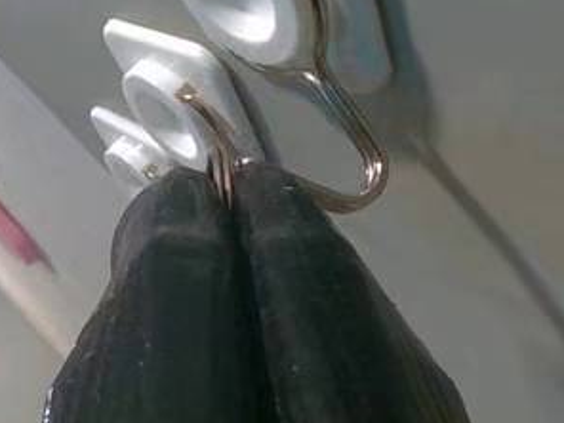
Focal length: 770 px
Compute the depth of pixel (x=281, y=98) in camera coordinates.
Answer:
Approximately 14.6 centimetres.
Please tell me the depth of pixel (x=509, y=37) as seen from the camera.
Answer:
Approximately 9.5 centimetres.
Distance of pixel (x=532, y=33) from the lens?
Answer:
Approximately 9.2 centimetres.
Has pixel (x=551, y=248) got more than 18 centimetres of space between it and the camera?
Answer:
No.
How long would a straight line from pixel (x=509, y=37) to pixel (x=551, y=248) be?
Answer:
Approximately 3.8 centimetres.
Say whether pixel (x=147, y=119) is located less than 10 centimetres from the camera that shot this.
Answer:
No.
